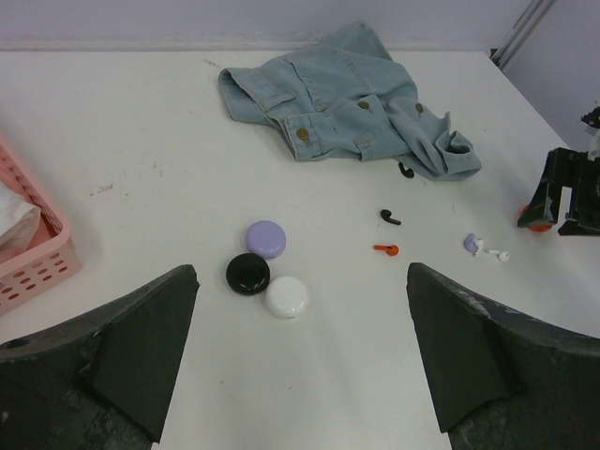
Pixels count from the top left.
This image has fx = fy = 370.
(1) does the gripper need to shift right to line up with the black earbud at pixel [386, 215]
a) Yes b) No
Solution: a
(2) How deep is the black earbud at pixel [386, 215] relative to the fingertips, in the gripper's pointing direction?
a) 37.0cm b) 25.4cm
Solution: b
